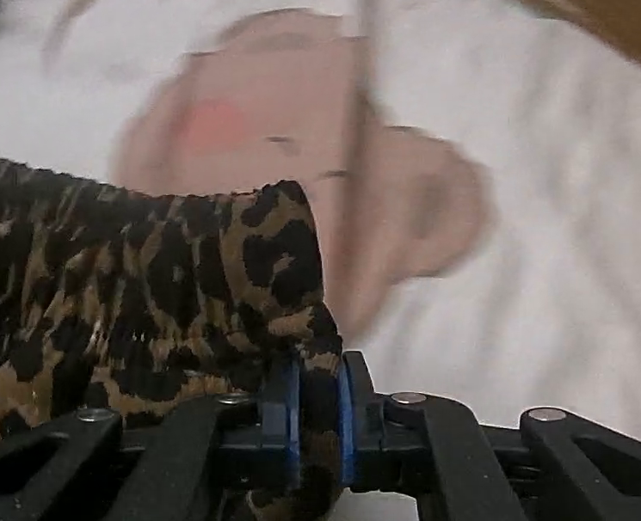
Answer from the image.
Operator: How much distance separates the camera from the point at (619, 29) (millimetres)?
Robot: 381 mm.
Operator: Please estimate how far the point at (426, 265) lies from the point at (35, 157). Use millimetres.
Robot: 196 mm.
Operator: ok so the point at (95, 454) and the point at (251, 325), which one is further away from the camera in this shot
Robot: The point at (251, 325).
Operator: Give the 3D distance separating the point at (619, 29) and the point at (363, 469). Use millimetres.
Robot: 397 mm.
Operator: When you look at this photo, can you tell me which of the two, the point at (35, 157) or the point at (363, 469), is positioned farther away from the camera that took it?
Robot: The point at (35, 157).
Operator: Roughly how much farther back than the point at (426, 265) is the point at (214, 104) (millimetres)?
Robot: 49 mm.
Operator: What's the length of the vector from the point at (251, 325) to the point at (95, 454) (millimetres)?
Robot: 58 mm.
